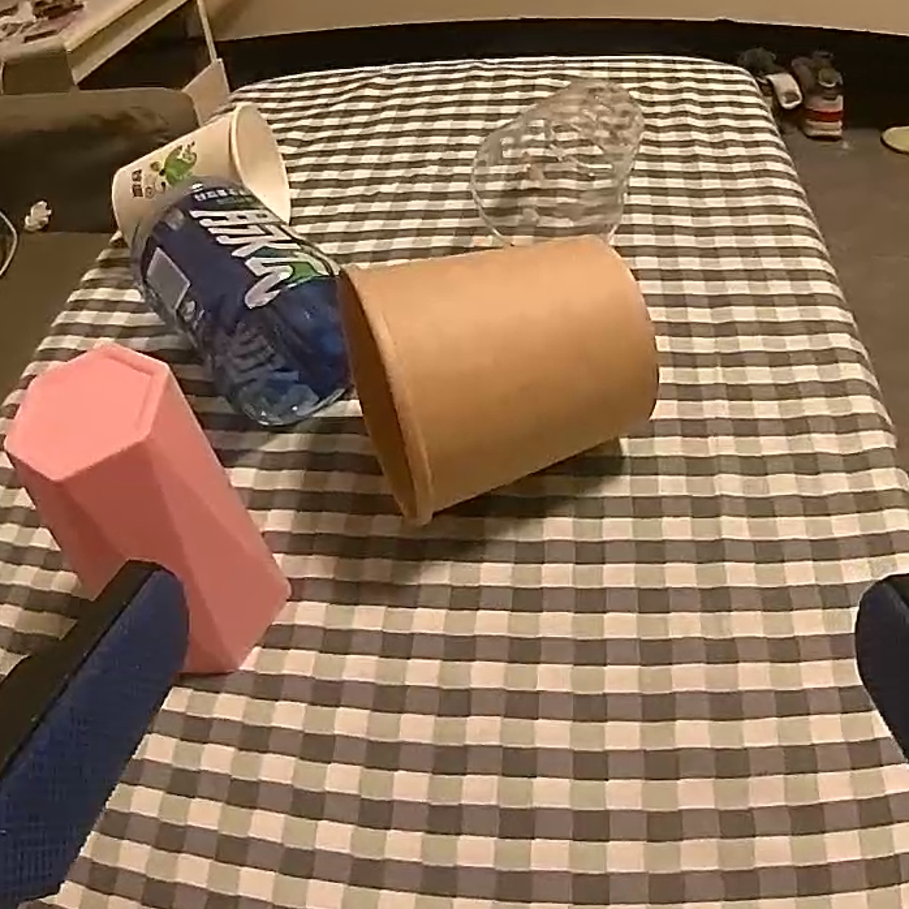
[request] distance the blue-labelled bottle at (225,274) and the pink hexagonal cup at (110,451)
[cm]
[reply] about 11.4 centimeters
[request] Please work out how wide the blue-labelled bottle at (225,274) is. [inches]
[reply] about 2.3 inches
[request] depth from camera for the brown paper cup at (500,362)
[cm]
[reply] about 23.8 centimeters
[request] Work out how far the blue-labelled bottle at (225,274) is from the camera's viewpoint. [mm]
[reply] about 284 millimeters
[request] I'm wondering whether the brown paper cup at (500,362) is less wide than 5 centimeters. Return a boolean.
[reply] false
